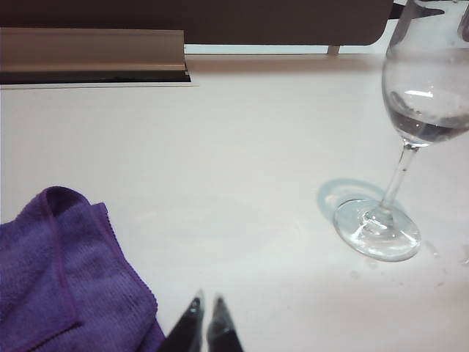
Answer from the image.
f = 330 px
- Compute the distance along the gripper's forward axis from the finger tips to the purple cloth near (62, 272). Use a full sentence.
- Moving straight along its axis, the tool tip reaches the level of the purple cloth near (62, 272) after 4.0 in.
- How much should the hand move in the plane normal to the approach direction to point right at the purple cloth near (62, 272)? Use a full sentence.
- It's 4.4 in left and 3.5 in down in the gripper's frame.
